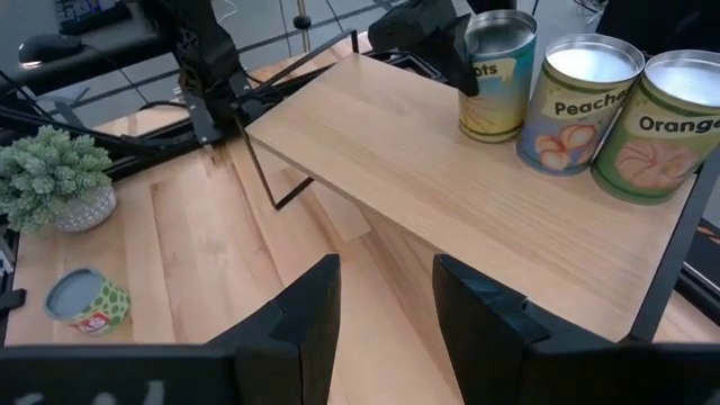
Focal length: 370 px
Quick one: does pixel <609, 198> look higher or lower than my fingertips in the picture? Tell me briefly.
In the picture, pixel <609, 198> appears higher than the fingertips.
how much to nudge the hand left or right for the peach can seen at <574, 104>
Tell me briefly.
0.152 m right, more or less.
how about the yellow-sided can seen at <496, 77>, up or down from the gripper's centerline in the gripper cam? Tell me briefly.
Up from the camera's view.
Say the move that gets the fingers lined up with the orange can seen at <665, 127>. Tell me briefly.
0.200 m right and 0.018 m up, then it's aligned.
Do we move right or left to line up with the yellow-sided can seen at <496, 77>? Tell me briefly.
I'm going with right.
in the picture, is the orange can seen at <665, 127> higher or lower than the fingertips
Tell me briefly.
In the picture, the orange can seen at <665, 127> appears higher than the fingertips.
